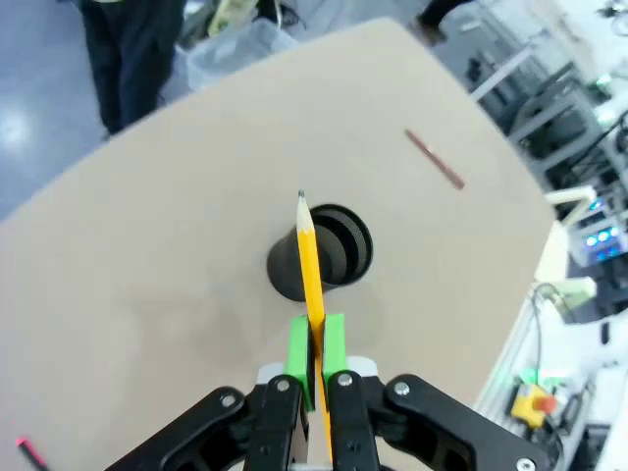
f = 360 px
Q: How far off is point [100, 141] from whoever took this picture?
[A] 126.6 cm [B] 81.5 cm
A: A
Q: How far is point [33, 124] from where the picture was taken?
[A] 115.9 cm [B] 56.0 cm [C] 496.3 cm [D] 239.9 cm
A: A
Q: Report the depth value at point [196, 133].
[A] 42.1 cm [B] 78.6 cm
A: A
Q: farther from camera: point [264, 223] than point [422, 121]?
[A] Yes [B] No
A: B
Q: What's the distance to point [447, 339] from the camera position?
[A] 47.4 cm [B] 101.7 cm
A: A
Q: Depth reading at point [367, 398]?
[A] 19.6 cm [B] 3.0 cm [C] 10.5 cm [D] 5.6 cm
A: C
